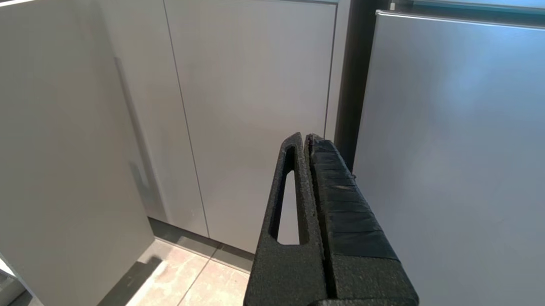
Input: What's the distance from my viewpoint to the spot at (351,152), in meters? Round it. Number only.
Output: 0.60
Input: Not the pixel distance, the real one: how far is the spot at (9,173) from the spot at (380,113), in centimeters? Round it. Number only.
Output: 59
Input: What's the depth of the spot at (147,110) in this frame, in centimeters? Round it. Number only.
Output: 75
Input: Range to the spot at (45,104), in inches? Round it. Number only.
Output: 22
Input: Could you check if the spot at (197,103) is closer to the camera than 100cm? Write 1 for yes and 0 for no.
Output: 1
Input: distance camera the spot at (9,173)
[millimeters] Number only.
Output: 525
